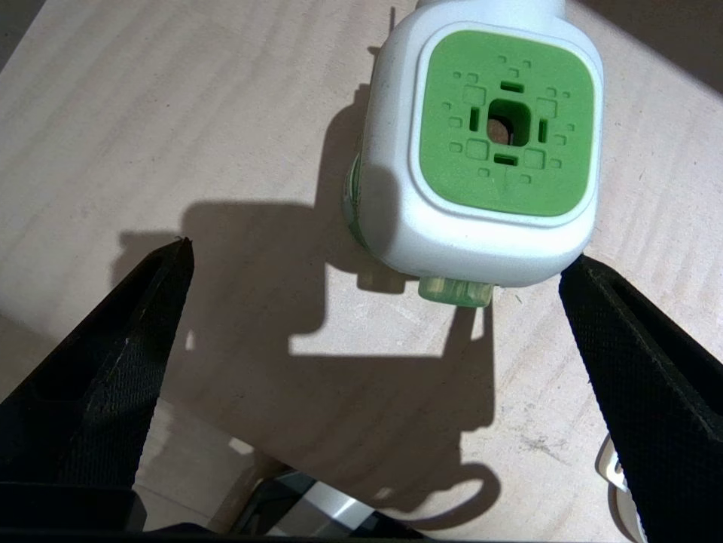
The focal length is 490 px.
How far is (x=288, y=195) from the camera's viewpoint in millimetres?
179

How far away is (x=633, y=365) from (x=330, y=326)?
105 millimetres

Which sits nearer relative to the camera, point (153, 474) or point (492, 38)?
point (492, 38)

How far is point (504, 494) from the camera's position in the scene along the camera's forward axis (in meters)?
0.191

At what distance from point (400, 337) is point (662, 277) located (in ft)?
0.364

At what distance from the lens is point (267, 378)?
179 mm

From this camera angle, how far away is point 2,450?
2.61 inches

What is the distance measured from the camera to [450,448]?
0.188 meters

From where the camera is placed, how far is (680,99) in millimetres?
210

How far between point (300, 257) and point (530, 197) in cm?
9.6

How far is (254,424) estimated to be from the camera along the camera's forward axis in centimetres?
18.0

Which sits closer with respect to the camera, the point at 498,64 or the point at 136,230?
the point at 498,64

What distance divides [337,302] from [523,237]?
0.090 meters

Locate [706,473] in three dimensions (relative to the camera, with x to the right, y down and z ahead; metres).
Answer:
(0.054, 0.032, 0.079)

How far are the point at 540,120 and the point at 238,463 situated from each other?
0.966m

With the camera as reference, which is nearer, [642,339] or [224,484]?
[642,339]

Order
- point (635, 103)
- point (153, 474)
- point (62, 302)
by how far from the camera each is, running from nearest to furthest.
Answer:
point (62, 302)
point (635, 103)
point (153, 474)

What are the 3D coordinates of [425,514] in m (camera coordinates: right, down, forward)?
(0.024, 0.094, 0.189)

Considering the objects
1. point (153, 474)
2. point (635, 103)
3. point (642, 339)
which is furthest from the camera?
point (153, 474)

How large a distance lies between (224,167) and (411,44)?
94 millimetres

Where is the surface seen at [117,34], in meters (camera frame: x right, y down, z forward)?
(-0.087, -0.084, 0.170)

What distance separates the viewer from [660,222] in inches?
8.07

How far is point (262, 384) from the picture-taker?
0.586 feet
